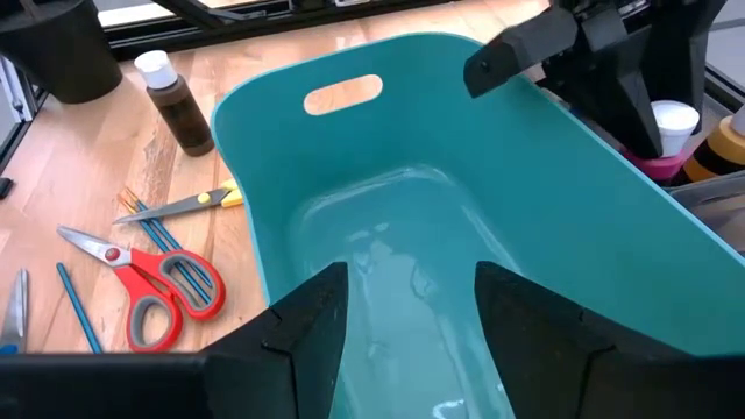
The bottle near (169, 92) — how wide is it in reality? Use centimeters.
The bottle near (169, 92) measures 3.3 cm across.

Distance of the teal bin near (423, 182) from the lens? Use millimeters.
The distance between the lens and the teal bin near (423, 182) is 333 mm.

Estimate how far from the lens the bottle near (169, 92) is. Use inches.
Looking through the camera, the bottle near (169, 92) is about 13.1 in away.

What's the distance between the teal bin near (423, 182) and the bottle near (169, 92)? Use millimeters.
The segment joining the teal bin near (423, 182) and the bottle near (169, 92) has a length of 239 mm.

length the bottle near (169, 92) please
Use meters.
Measured end to end, the bottle near (169, 92) is approximately 0.102 m.

